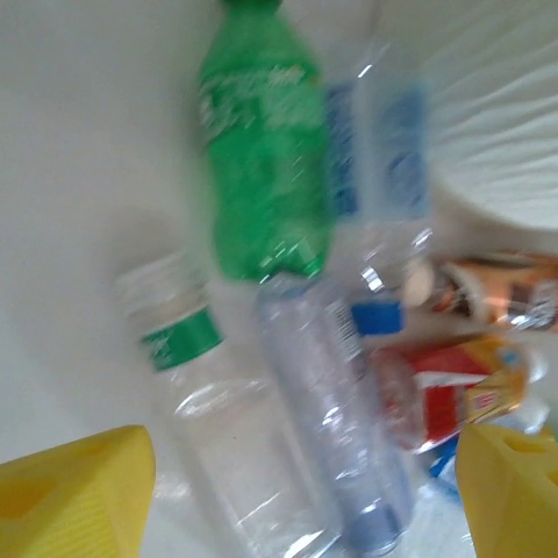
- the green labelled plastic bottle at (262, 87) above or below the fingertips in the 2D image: Above.
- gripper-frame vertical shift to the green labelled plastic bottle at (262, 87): 2.4 inches up.
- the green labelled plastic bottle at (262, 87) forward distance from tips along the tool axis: 5.9 inches.
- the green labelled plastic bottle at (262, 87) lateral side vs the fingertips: Left.
